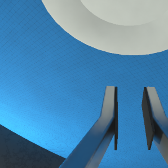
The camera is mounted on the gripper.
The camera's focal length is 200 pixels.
Of point <119, 112> and point <86, 119>, which is a longer way from the camera?
Point <86, 119> is deeper.
How far is point <164, 33> from me, looking through this camera?
Depth: 25.9 centimetres.
Find the depth of point <40, 45>.
Maybe 36.5 centimetres.
How far into the scene is point <67, 143>, counting from the camera?
Around 83.4 centimetres.
What's the range from the camera to point <30, 128>?
80.1 centimetres.
